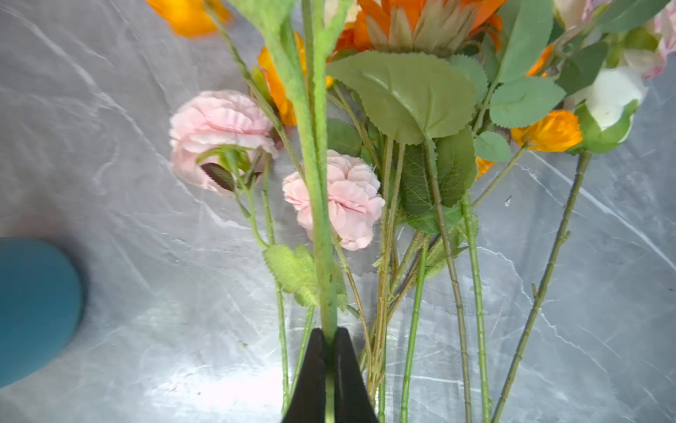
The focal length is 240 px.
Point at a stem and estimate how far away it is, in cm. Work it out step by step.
Pixel: (585, 156)
Edge pixels: (506, 399), (588, 152)
Size in pixels = sqrt((588 - 506)^2 + (399 - 152)^2) = 260 px
Real size: about 19.9 cm
Distance from the camera = focal length * real size / size in pixels = 240 * 19.9 / 260 = 18.4 cm
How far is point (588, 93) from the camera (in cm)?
18.0
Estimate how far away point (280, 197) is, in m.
0.206
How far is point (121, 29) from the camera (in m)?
0.215
